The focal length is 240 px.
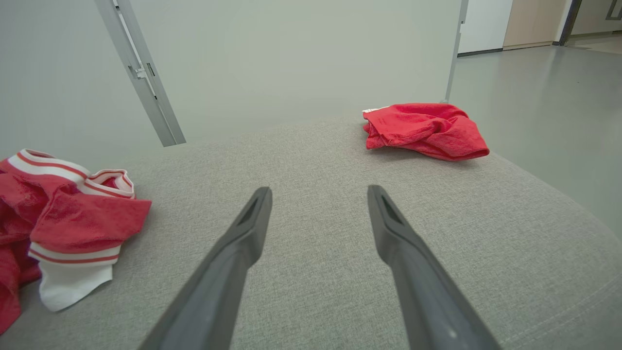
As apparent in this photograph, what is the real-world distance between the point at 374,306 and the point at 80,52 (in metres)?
0.895

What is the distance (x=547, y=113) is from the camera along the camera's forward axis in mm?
1747

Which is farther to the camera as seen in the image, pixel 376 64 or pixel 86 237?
pixel 376 64

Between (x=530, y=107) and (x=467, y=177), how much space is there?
223.4 cm

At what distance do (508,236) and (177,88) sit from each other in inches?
32.32

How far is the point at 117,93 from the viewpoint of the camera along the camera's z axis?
2.234ft

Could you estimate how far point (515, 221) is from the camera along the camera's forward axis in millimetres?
243

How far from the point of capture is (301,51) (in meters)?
0.730

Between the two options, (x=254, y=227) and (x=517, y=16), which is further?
(x=517, y=16)

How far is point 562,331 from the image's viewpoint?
165 mm

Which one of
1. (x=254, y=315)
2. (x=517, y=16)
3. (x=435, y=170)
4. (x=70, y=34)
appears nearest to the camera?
(x=254, y=315)

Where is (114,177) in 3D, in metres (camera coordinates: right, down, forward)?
(-0.250, 0.004, 0.303)

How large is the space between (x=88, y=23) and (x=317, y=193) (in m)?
0.764

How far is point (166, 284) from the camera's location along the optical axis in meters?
0.214

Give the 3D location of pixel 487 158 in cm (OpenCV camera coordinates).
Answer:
(25.1, -2.2, 33.6)

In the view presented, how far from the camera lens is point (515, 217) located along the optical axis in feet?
0.815

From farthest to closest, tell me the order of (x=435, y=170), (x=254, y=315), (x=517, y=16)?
(x=517, y=16)
(x=435, y=170)
(x=254, y=315)

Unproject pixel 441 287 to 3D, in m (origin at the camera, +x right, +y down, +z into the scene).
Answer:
(0.035, 0.030, 0.064)

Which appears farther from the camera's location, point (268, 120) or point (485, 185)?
point (268, 120)

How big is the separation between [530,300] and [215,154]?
1.392 ft

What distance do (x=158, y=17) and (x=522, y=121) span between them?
7.206 feet

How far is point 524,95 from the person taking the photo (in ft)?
6.670

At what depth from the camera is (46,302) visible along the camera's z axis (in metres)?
0.193
